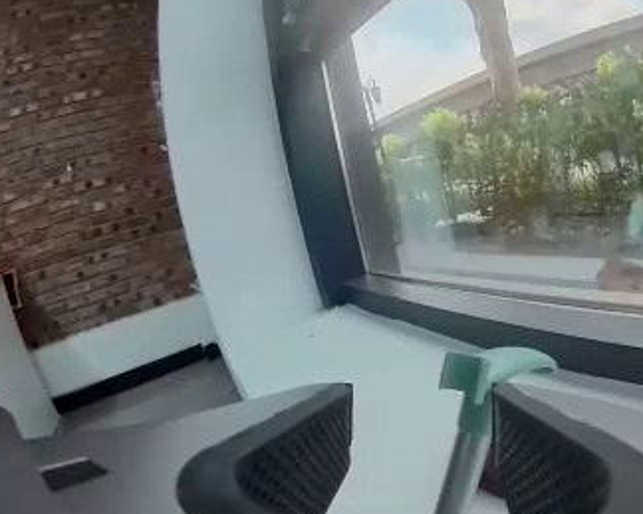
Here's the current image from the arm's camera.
Depth to pixel (477,191), please. Give it in meters. Tell me briefly.
The camera depth at pixel (477,191) is 0.436 meters.

Next, the distance between pixel (483,96) and pixel (594,110). Give it in meters. Tell me briefly.
Pixel (483,96) and pixel (594,110) are 0.171 meters apart.

Determine whether pixel (312,197) or pixel (467,116) is closer to the camera. Use a full sentence.
Between pixel (312,197) and pixel (467,116), the one more in the foreground is pixel (467,116).

Guess how far pixel (594,110) is from the lens. Give it in meters. Tell me briefly.
The camera sees pixel (594,110) at a depth of 0.228 meters.

Which sits closer to the camera, pixel (155,185) or pixel (614,163), in this frame? Use a full sentence.
For pixel (155,185) versus pixel (614,163), closer to the camera is pixel (614,163).

What's the depth to pixel (483,96)? Give it in meters. Tell me briefly.
The camera sees pixel (483,96) at a depth of 0.363 meters.

distance from pixel (614,163) to pixel (312,197)? Give it in meters. Tell me briefly.
Between pixel (614,163) and pixel (312,197), the distance is 0.595 meters.

